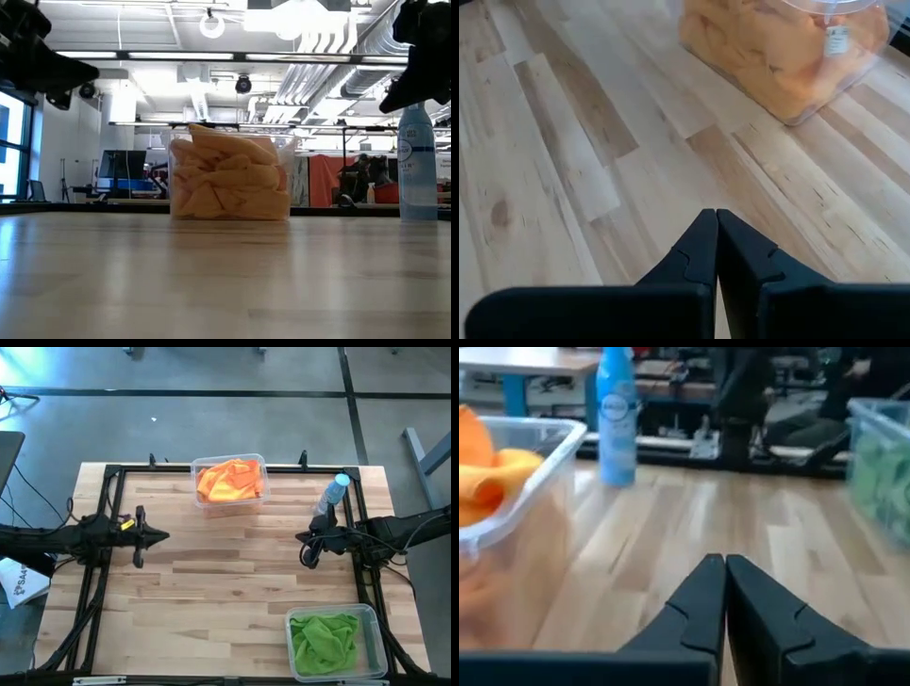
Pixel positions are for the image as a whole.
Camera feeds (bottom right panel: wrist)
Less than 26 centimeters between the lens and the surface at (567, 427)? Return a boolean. False
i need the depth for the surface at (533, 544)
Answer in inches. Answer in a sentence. The depth of the surface at (533, 544) is 12.0 inches.
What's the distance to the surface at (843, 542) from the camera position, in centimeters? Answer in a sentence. The z-distance from the camera to the surface at (843, 542) is 51.4 centimeters.
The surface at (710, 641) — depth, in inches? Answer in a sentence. From the lens, the surface at (710, 641) is about 2.4 inches away.
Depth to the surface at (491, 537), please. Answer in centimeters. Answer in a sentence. Relative to the camera, the surface at (491, 537) sits at a depth of 20.1 centimeters.
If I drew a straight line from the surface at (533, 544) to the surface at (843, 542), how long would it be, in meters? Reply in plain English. Straight-line distance, the surface at (533, 544) to the surface at (843, 542): 0.385 meters.
